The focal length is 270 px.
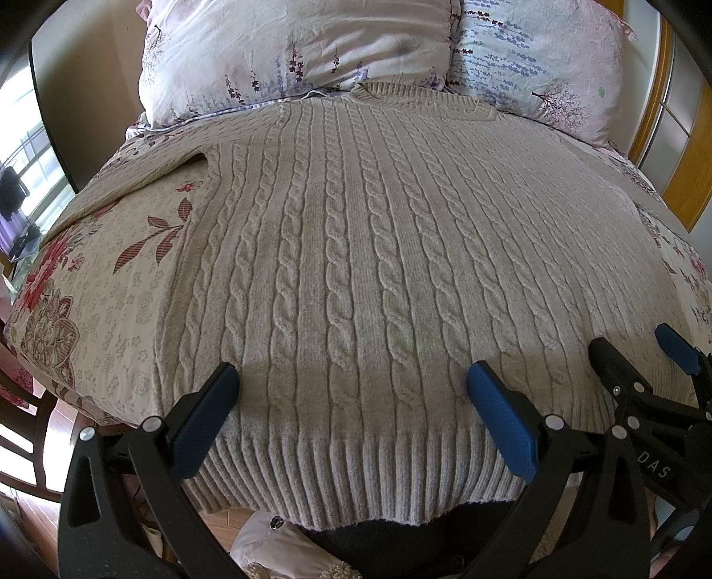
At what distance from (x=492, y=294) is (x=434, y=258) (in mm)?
37

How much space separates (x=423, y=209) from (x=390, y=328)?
0.087 m

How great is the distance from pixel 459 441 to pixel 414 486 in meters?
0.026

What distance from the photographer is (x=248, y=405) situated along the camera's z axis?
0.100 metres

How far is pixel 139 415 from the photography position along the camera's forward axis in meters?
0.097

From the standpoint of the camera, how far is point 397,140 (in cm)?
23.0

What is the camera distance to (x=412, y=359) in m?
0.112

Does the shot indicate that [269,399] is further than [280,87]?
No

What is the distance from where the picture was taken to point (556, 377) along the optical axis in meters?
0.101

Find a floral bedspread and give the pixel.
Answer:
(103, 285)

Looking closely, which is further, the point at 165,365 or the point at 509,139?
the point at 509,139

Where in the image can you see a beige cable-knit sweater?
(356,250)

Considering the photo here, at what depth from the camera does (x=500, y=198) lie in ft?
0.590

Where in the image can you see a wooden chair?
(40, 438)

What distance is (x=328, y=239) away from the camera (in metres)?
0.152

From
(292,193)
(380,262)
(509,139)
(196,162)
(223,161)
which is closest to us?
(380,262)

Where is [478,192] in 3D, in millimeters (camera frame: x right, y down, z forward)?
(94, -75, 184)

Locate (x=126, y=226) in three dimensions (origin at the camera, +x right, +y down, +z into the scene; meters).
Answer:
(-0.206, -0.058, 0.179)

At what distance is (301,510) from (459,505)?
6.6 centimetres

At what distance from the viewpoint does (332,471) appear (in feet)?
0.295
